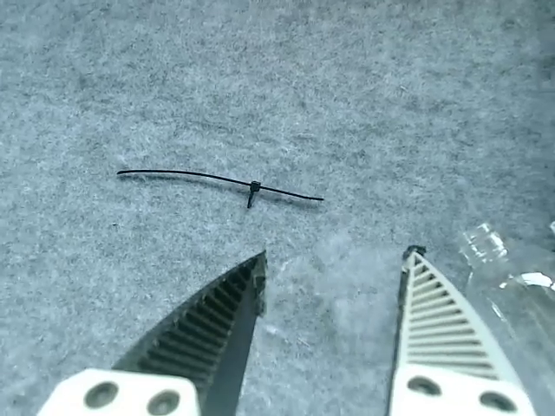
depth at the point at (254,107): 208 millimetres.
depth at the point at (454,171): 188 millimetres.
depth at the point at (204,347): 93 millimetres.
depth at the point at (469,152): 188 millimetres.
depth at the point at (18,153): 222 millimetres.
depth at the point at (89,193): 211 millimetres.
